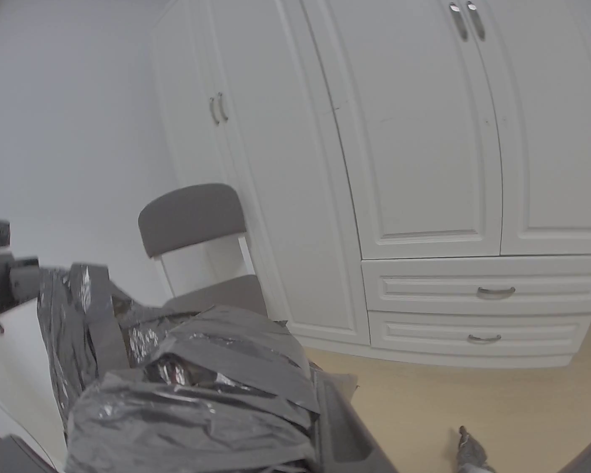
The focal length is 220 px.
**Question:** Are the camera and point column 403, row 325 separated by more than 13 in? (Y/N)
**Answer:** Y.

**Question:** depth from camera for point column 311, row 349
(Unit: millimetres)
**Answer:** About 909 mm.

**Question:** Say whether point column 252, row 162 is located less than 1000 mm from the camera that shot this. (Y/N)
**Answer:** Y.

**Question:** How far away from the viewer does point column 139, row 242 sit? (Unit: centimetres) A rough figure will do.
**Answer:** About 92 cm.

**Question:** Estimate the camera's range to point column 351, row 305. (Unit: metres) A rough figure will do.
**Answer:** About 0.72 m.

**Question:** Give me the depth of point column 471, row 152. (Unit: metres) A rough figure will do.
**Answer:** About 0.42 m.

